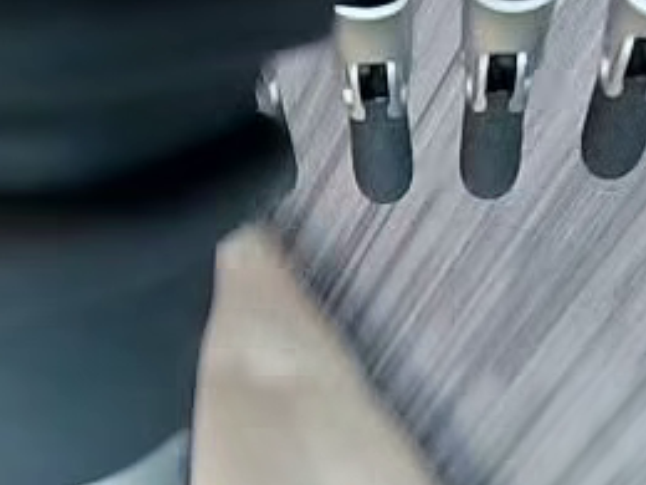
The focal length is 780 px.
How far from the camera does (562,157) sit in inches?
31.45

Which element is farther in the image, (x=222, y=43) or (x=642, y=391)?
(x=642, y=391)

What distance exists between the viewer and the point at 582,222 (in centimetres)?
76.8

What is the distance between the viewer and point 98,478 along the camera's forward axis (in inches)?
2.19

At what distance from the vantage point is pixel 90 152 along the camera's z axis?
0.047 meters

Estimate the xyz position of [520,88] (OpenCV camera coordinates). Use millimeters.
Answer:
(39, -29, 158)

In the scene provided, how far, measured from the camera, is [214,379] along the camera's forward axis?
0.730m

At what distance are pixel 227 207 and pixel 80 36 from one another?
1.5cm

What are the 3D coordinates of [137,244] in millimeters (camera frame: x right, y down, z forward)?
(-11, 0, 49)

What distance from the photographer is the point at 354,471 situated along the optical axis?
0.716 metres

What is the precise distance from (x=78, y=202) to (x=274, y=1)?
18 mm

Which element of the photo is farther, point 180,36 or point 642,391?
point 642,391

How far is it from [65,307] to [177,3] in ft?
0.063

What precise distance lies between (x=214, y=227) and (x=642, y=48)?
10.7 cm

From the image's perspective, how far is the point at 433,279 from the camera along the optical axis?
890 mm

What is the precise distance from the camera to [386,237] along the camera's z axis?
953mm

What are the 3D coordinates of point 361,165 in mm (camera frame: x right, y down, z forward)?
(9, -17, 184)

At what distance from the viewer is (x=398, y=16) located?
0.127 meters
